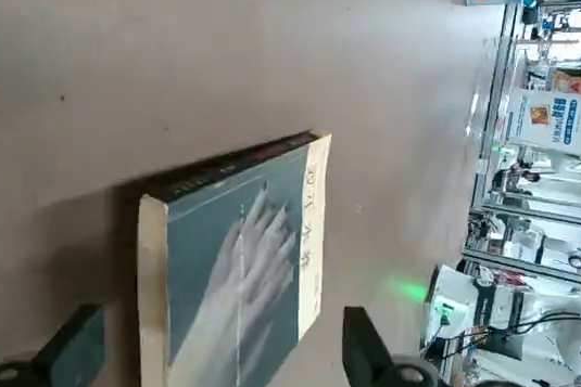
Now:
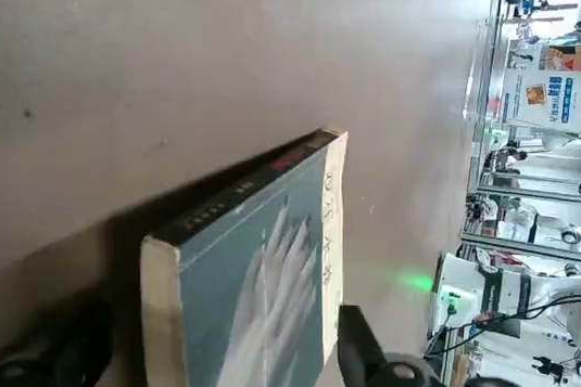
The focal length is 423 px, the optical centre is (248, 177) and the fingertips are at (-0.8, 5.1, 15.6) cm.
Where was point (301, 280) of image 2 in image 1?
[278, 257]
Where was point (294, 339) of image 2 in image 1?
[269, 309]
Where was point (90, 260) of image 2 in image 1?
[100, 217]
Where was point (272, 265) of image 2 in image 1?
[249, 237]
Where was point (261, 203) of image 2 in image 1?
[241, 183]
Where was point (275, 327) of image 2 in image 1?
[250, 292]
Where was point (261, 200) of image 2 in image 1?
[241, 180]
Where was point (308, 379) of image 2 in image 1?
[282, 349]
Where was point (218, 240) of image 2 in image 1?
[201, 205]
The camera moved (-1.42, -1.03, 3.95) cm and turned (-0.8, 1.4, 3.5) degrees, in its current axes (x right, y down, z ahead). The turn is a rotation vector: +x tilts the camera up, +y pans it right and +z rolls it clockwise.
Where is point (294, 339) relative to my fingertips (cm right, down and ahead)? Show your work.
Match in image 1: (269, 309)
Lens distortion: small
With the camera's turn undone = (269, 309) rotated by (0.8, -1.4, -3.5) degrees = (266, 301)
Parallax in y = 301 - 339 = -38 px
Pixels from centre = 301 - 177 = 124 px
Depth = (focal length * move down - pixels from centre * move ahead) / parallax = (423 * (-1.03) - 124 * 3.95) / (-38) = (-435.69 - 489.8) / (-38) = -925.49 / (-38) = 24.4 cm
Right of the camera ≈ 2.7 cm
Down from the camera ≈ 9.5 cm
Offset = (right, down, depth) - fingertips = (2.7, 9.5, 24.4) - (-0.8, 5.1, 15.6) = (3.5, 4.4, 8.8) cm
Between the fingers? no
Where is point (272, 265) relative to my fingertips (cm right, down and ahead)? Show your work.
Match in image 1: (249, 237)
Lens distortion: small
With the camera's turn undone = (249, 237) rotated by (0.8, -1.4, -3.5) degrees = (242, 231)
Parallax in y = 231 - 265 = -34 px
Pixels from centre = 231 - 177 = 54 px
Depth = (focal length * move down - pixels from centre * move ahead) / parallax = (423 * (-1.03) - 54 * 3.95) / (-34) = (-435.69 - 213.3) / (-34) = -648.99 / (-34) = 19.1 cm
Right of the camera = (x - centre x) * depth / focal length = (272 - 248) * 19.1 / 423 = 1.1 cm
Down from the camera = (y - centre y) * depth / focal length = (265 - 177) * 19.1 / 423 = 4.0 cm
Offset = (right, down, depth) - fingertips = (1.1, 4.0, 19.1) - (-0.8, 5.1, 15.6) = (1.9, -1.1, 3.5) cm
Between the fingers? no
